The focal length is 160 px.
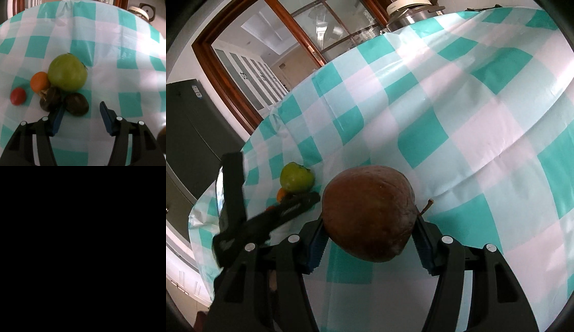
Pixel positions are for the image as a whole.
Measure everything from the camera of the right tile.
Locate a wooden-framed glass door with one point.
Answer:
(242, 63)

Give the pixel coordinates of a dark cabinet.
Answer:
[188, 133]

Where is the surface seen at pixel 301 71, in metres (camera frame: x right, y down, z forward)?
(-1.756, -2.482, 3.099)

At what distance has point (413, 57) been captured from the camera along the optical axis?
20.4cm

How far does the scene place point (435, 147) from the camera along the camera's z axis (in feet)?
0.441

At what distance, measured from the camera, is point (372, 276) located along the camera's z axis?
0.379 feet

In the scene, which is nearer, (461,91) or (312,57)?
(461,91)

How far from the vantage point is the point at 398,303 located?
0.288 feet

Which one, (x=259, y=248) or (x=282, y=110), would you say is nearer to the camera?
(x=259, y=248)

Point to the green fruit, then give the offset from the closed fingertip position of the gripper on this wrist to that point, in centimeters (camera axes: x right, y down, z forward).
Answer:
[297,177], offset (-13.0, -2.5, 12.2)

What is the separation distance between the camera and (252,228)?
0.322 feet

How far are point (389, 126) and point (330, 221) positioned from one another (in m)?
0.154

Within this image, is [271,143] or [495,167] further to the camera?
[271,143]

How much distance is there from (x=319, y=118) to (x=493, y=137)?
0.279 m

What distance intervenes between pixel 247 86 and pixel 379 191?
1942 mm

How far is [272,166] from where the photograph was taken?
337 millimetres

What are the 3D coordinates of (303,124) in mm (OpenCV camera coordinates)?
(-139, -94, 290)

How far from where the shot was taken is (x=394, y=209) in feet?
0.259

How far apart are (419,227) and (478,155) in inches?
2.97

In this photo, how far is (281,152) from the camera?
328mm

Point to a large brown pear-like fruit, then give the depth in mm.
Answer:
(370,214), 76 mm
